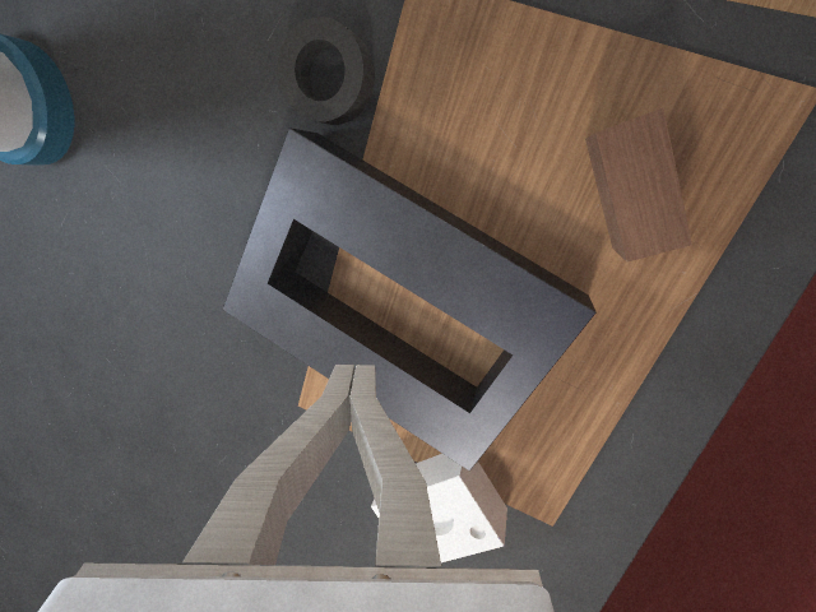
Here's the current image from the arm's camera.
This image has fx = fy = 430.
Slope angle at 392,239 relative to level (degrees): 0
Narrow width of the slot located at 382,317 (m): 0.05
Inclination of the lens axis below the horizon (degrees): 67
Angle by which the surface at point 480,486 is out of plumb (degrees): 0
